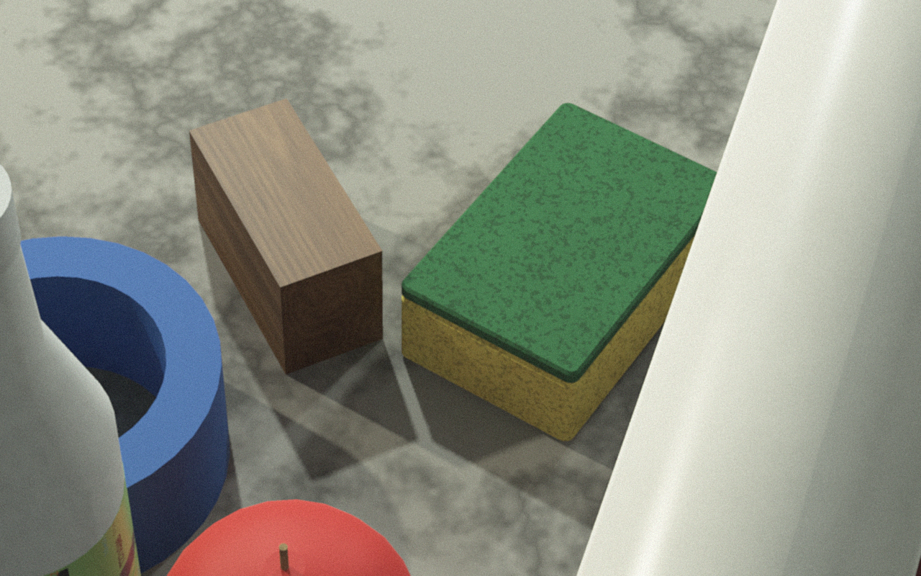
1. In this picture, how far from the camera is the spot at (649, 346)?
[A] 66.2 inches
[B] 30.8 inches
B
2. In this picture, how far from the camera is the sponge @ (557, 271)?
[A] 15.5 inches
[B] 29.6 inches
B
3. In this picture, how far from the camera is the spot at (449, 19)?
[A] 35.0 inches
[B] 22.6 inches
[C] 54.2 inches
A
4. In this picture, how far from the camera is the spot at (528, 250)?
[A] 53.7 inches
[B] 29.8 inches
B
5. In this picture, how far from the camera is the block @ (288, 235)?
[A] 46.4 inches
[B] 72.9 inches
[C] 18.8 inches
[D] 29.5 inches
D
